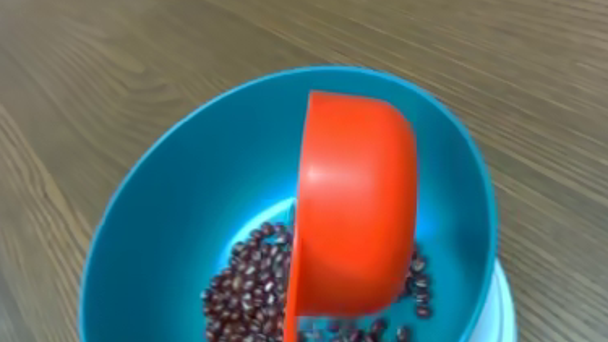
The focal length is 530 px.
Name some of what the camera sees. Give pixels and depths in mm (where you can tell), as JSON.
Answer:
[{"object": "beans", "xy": [240, 312], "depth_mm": 248}, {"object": "small red-orange measuring cup", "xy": [352, 206]}, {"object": "blue bowl", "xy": [133, 271], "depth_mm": 235}]

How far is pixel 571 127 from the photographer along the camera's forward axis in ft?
0.968

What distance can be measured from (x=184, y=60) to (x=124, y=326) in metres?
0.294

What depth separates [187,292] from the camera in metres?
0.254

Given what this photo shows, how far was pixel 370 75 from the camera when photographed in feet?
0.734

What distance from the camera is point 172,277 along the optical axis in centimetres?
25.2

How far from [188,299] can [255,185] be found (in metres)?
0.066

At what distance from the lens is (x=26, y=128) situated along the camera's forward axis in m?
0.491

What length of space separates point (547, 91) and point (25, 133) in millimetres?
438

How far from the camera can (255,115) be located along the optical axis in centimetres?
25.5

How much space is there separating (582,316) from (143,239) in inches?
8.10

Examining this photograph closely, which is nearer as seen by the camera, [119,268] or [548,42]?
[119,268]

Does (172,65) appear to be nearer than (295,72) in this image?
No

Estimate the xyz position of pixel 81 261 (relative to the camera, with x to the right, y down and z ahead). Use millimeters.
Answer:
(-156, 64, 367)

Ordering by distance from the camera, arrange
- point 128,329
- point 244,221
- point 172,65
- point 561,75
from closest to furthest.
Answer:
point 128,329 → point 244,221 → point 561,75 → point 172,65

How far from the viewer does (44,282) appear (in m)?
0.368

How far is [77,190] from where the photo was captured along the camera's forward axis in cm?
41.4

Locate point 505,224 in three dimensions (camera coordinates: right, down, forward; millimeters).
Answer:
(106, 28, 275)
